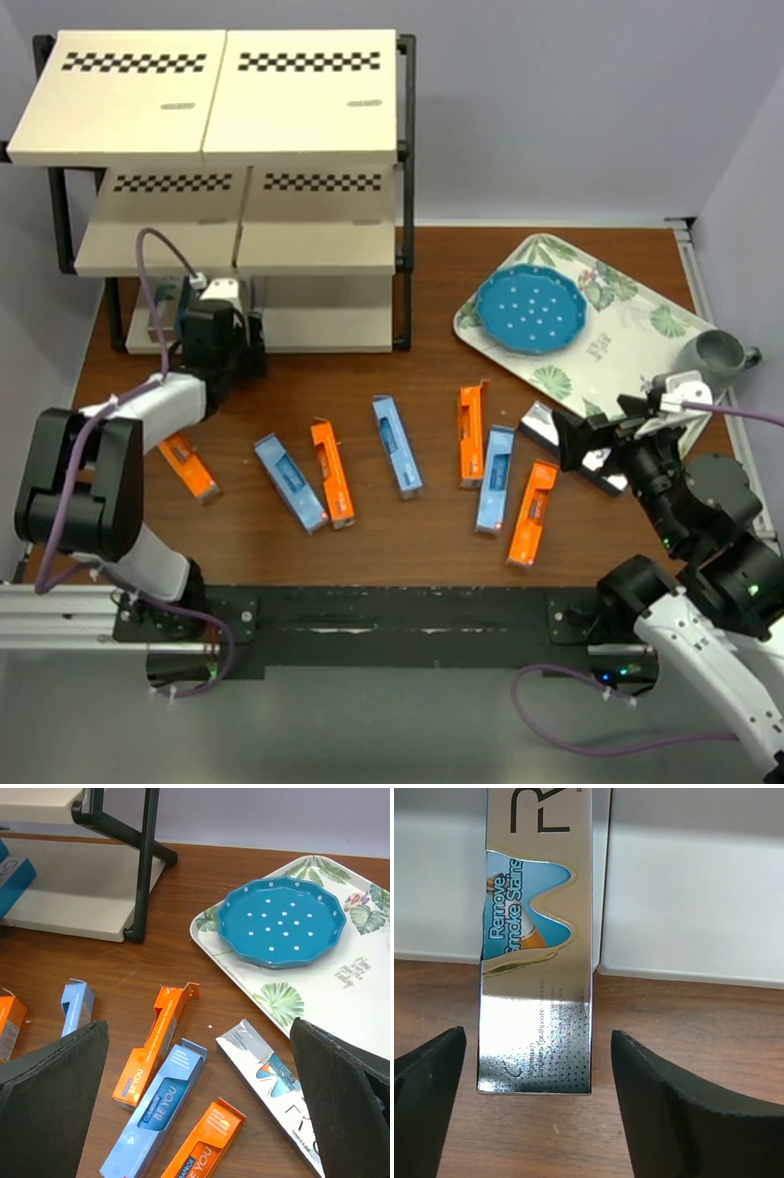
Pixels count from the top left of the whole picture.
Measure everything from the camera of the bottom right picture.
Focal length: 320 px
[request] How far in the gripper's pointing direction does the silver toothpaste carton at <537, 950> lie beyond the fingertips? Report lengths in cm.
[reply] Around 2.0 cm.
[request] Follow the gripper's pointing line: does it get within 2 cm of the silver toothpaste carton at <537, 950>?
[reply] No.
